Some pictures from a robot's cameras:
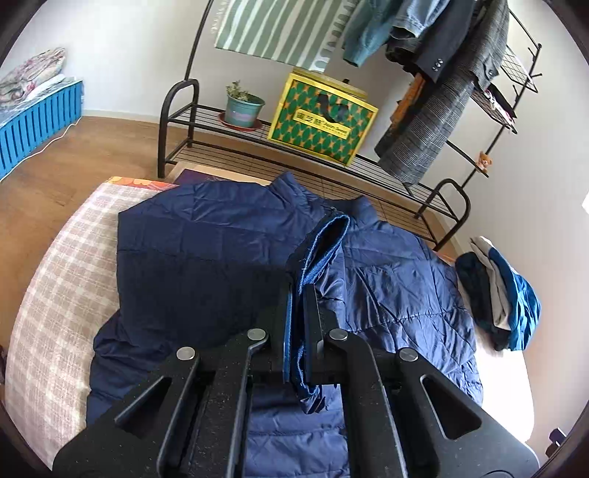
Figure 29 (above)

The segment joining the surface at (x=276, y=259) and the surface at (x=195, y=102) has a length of 0.968 metres.
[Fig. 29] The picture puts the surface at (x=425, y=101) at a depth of 0.591 metres.
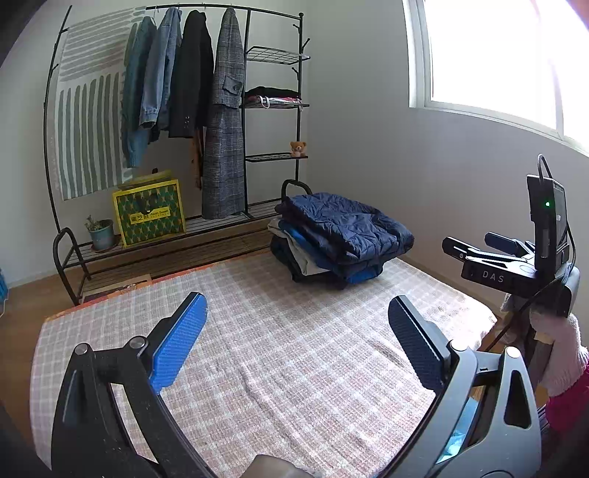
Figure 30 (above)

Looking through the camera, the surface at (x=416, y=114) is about 0.985 metres away.
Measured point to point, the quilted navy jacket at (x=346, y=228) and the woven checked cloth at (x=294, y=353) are 0.327 metres apart.
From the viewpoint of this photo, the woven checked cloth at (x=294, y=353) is 0.391 metres away.
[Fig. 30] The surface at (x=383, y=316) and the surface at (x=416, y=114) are 1.081 metres apart.
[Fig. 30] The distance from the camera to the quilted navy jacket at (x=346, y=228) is 0.567 metres.
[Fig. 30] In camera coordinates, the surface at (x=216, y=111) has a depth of 0.780 metres.
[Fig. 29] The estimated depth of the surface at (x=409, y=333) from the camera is 0.269 metres.
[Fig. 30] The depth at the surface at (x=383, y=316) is 0.484 metres.
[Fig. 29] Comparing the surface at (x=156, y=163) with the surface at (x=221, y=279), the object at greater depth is the surface at (x=156, y=163).
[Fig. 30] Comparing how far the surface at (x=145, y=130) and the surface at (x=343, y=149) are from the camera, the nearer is the surface at (x=145, y=130).
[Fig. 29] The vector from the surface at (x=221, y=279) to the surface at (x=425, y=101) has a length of 0.813 metres.
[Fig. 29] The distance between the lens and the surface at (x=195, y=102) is 0.870 metres.
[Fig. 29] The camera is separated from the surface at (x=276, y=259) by 0.308 metres.
